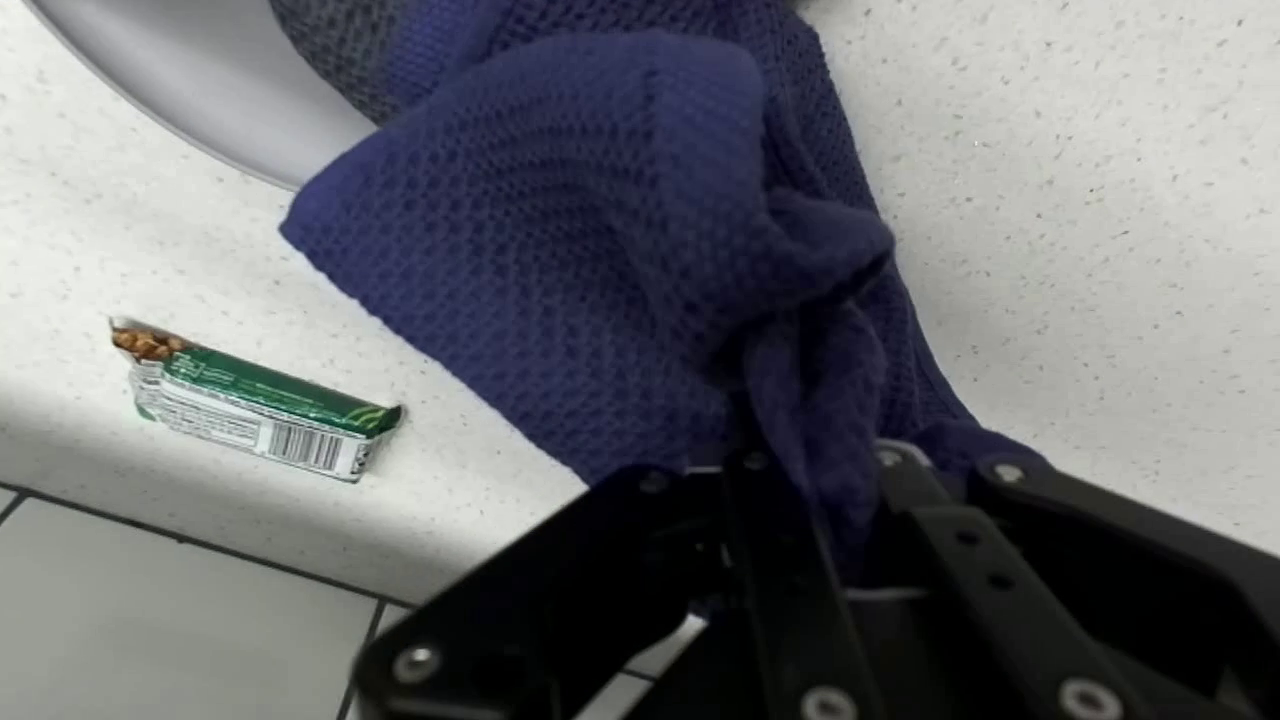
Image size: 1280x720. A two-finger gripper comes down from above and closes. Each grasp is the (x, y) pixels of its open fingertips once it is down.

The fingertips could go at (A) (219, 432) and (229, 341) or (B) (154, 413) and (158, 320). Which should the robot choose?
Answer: A

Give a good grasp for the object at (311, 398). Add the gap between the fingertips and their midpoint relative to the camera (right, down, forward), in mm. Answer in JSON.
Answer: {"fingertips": [[298, 472], [323, 352]], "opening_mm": 86, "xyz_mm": [-169, 32, 366]}

